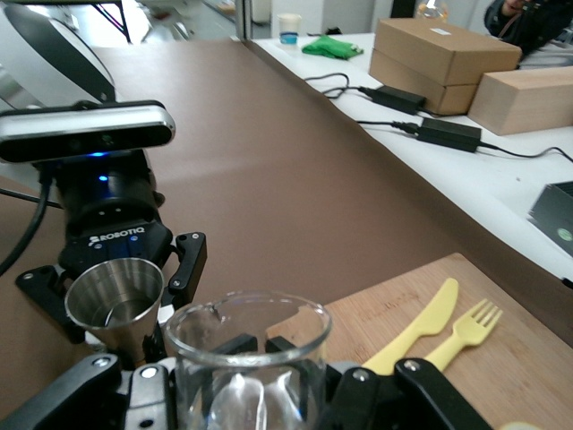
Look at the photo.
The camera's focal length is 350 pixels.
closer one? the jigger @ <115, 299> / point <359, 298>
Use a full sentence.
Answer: From the camera's viewpoint, the closer of the jigger @ <115, 299> and point <359, 298> is the jigger @ <115, 299>.
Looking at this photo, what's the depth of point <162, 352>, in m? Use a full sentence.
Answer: The estimated depth of point <162, 352> from the camera is 0.199 m.
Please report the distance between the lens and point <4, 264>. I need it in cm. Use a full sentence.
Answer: Point <4, 264> sits 24.3 cm from the camera.
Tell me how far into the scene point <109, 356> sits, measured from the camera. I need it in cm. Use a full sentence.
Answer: From the lens, point <109, 356> is about 11.3 cm away.
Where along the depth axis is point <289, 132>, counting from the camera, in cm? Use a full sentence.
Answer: The depth of point <289, 132> is 64.6 cm.
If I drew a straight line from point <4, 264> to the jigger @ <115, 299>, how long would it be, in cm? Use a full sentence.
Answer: Between point <4, 264> and the jigger @ <115, 299>, the distance is 11.3 cm.
